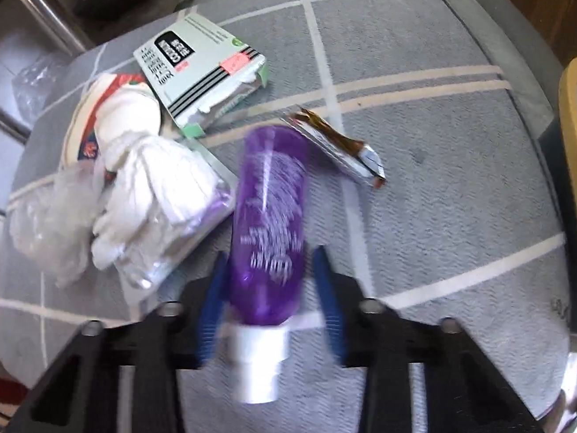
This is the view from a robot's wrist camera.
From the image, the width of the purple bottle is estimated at 0.030 meters.
